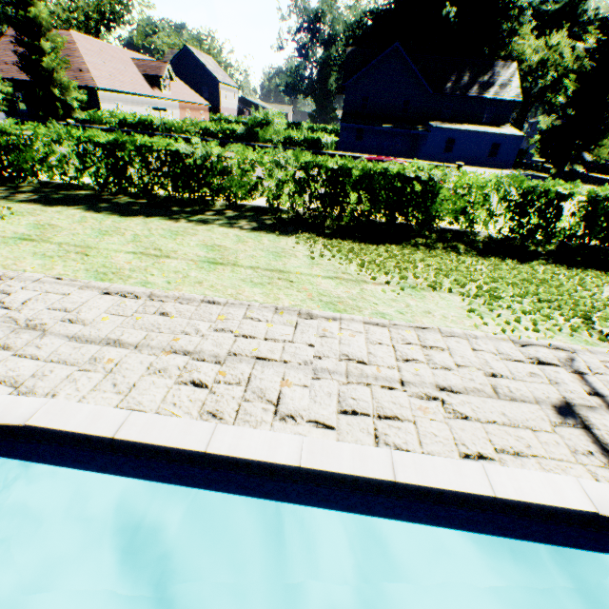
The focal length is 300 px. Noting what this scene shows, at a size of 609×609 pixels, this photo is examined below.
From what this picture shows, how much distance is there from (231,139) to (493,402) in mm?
25613

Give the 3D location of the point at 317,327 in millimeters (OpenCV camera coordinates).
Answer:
(191, 346, 4516)

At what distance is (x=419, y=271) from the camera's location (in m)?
6.59

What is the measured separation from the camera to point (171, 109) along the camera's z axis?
37.5m

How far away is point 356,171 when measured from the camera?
27.9 feet

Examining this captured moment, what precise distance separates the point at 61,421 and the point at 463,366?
14.9ft

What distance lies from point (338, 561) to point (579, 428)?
311cm

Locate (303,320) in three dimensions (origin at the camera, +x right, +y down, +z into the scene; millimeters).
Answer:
(-22, 240, 4652)

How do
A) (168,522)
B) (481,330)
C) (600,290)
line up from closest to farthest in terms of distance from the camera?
(168,522), (481,330), (600,290)

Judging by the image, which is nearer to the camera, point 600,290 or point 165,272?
point 165,272

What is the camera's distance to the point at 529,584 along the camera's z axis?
338cm

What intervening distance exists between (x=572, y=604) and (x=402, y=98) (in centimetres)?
4493

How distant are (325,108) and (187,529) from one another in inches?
3642

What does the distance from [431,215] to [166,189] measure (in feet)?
25.7

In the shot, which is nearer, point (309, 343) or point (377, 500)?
point (377, 500)

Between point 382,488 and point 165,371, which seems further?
point 165,371

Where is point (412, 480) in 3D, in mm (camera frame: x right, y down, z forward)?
(930, 1511, 2621)

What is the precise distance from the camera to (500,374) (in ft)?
13.1

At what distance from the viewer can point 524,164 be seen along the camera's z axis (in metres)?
38.1

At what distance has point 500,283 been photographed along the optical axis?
648cm

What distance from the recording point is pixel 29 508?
11.7 ft

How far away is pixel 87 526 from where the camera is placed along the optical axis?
3830mm

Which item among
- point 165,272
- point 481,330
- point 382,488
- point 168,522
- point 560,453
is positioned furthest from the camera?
point 165,272
